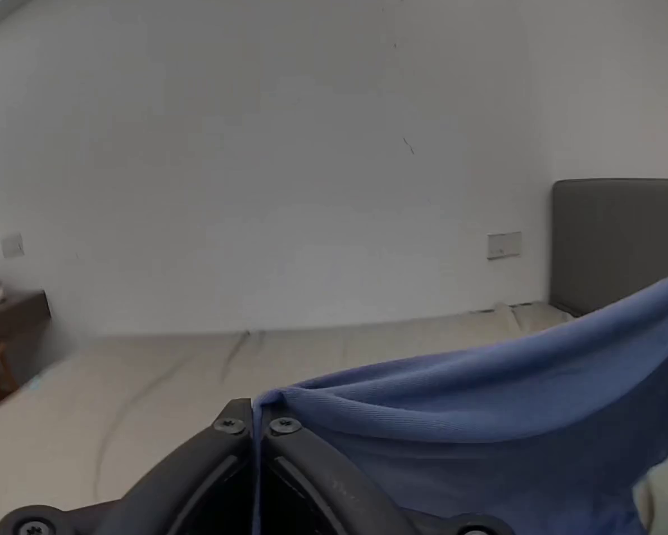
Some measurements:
Distance (the surface at <311, 247>, the surface at <80, 140>) - 104 cm
depth at the surface at <421, 190> - 113 cm
the surface at <421, 190> to the surface at <284, 32> straight line - 76 cm
distance camera to the surface at <5, 196> - 91 cm
the surface at <284, 32> depth from viewpoint - 96 cm
the surface at <504, 327> distance from lens - 107 cm
dist the surface at <504, 327> to the surface at <5, 196> - 222 cm
estimated depth of the surface at <311, 247> - 113 cm
